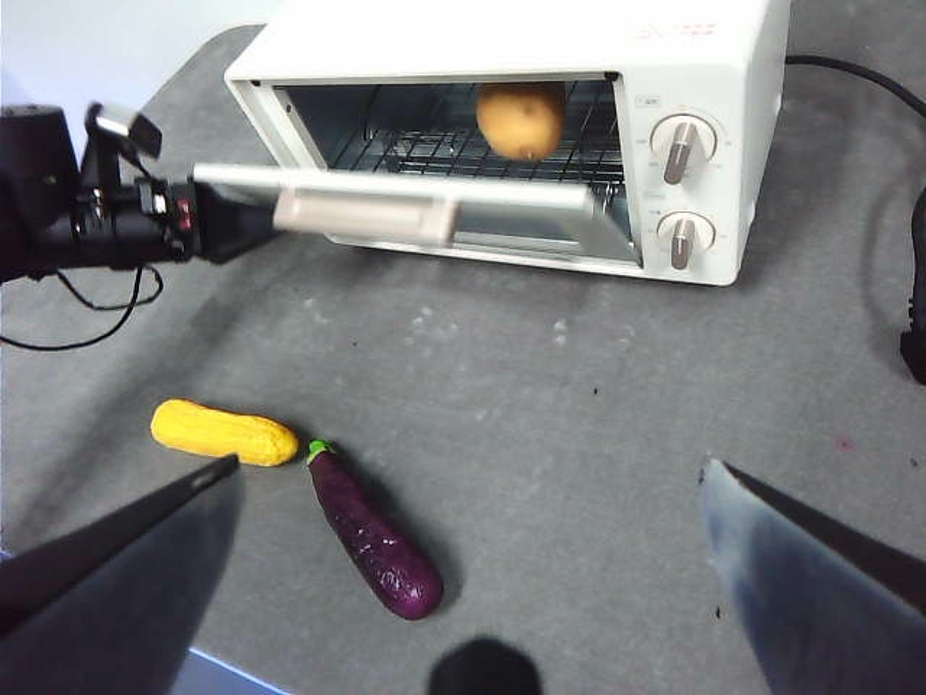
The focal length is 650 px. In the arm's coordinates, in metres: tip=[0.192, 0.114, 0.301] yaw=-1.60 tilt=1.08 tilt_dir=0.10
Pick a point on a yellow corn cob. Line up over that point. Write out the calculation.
Yellow corn cob: at (224, 432)
Spot straight below the gripper: below the image
Gap right in the image ≈ -0.253 m
Gap up in the image ≈ 0.203 m
Image right, in the arm's axes = (cos(yaw), sin(yaw)) = (cos(-1.60), sin(-1.60)) = (-0.029, -1.000)
Image up, in the arm's axes = (-sin(yaw), cos(yaw)) = (1.000, -0.029)
Move = gap right × image right + gap up × image up = -0.253 × (-0.029, -1.000) + 0.203 × (1.000, -0.029) = (0.210, 0.247) m
New position = tip + move = (0.192, 0.114) + (0.210, 0.247) = (0.402, 0.361) m
Distance to move = √(0.210² + 0.247²) = 0.324 m
Lined up already (within 0.02 m)? 0.324 ≥ 0.02, so no
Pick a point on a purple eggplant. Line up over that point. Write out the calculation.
Purple eggplant: at (374, 540)
Spot straight below the gripper: below the image
Gap right in the image ≈ -0.120 m
Gap up in the image ≈ 0.103 m
Image right, in the arm's axes = (cos(yaw), sin(yaw)) = (cos(-1.60), sin(-1.60)) = (-0.029, -1.000)
Image up, in the arm's axes = (-sin(yaw), cos(yaw)) = (1.000, -0.029)
Move = gap right × image right + gap up × image up = -0.120 × (-0.029, -1.000) + 0.103 × (1.000, -0.029) = (0.106, 0.117) m
New position = tip + move = (0.192, 0.114) + (0.106, 0.117) = (0.298, 0.231) m
Distance to move = √(0.106² + 0.117²) = 0.158 m
Lined up already (within 0.02 m)? 0.158 ≥ 0.02, so no
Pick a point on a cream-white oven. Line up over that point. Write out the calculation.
Cream-white oven: at (724, 87)
Spot straight below the gripper: below the image
Gap right in the image ≈ 0.115 m
Gap up in the image ≈ 0.258 m
Image right, in the arm's axes = (cos(yaw), sin(yaw)) = (cos(-1.60), sin(-1.60)) = (-0.029, -1.000)
Image up, in the arm's axes = (-sin(yaw), cos(yaw)) = (1.000, -0.029)
Move = gap right × image right + gap up × image up = 0.115 × (-0.029, -1.000) + 0.258 × (1.000, -0.029) = (0.255, -0.122) m
New position = tip + move = (0.192, 0.114) + (0.255, -0.122) = (0.447, -0.008) m
Distance to move = √(0.255² + (-0.122)²) = 0.283 m
Lined up already (within 0.02 m)? 0.283 ≥ 0.02, so no
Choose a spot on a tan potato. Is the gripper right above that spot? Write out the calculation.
Tan potato: at (521, 119)
Spot straight below the gripper: below the image
Gap right in the image ≈ 0.005 m
Gap up in the image ≈ 0.315 m
Image right, in the arm's axes = (cos(yaw), sin(yaw)) = (cos(-1.60), sin(-1.60)) = (-0.029, -1.000)
Image up, in the arm's axes = (-sin(yaw), cos(yaw)) = (1.000, -0.029)
Move = gap right × image right + gap up × image up = 0.005 × (-0.029, -1.000) + 0.315 × (1.000, -0.029) = (0.315, -0.014) m
New position = tip + move = (0.192, 0.114) + (0.315, -0.014) = (0.507, 0.100) m
Distance to move = √(0.315² + (-0.014)²) = 0.315 m
Lined up (within 0.02 m)? 0.315 ≥ 0.02, so no
